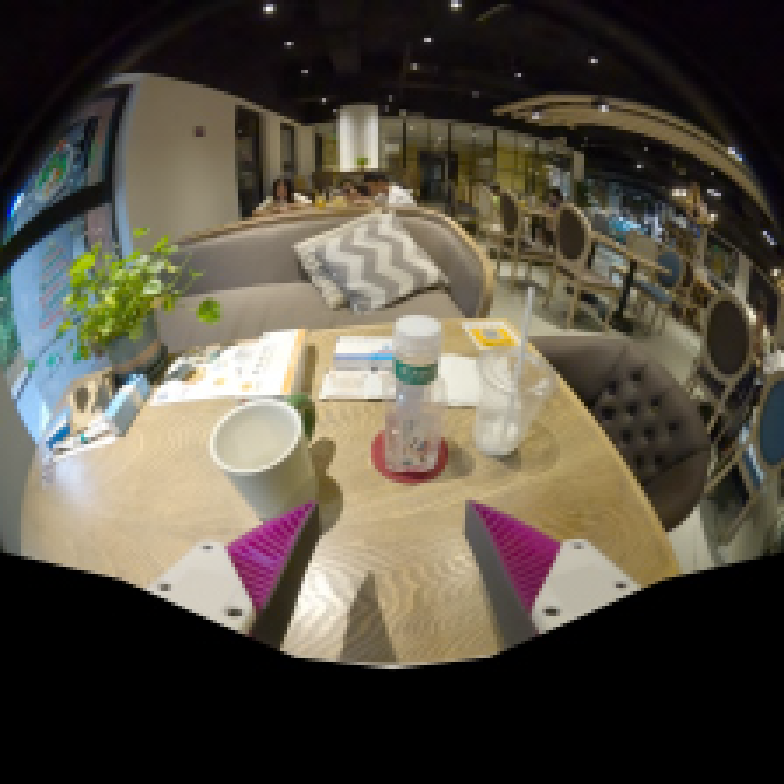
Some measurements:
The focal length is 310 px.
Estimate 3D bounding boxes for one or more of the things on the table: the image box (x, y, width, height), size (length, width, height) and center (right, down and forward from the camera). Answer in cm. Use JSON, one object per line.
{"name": "white ceramic mug", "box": [210, 399, 108, 123], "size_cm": [10.8, 8.6, 9.7], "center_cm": [-10.8, 6.8, 27.4]}

